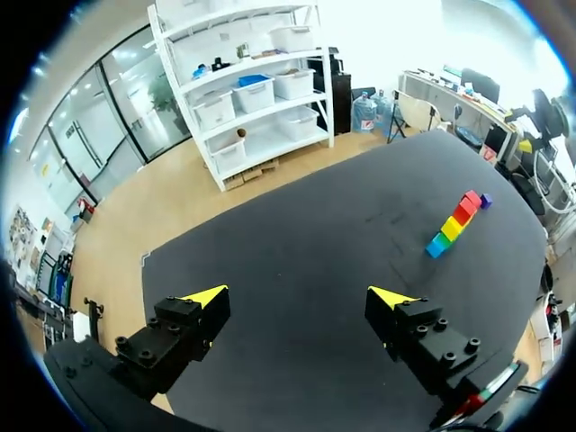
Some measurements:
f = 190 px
The actual distance between pixel (223, 94) and pixel (383, 277) is close to 1.356 metres.
Measured from the camera, pixel (410, 270) is 0.283 metres away.
Between pixel (155, 150) and pixel (223, 94), the one that lies farther from the camera is pixel (155, 150).
The distance between the camera and pixel (260, 220) comes out to 0.391 metres.
Pixel (383, 277) has a depth from the camera of 0.285 metres.
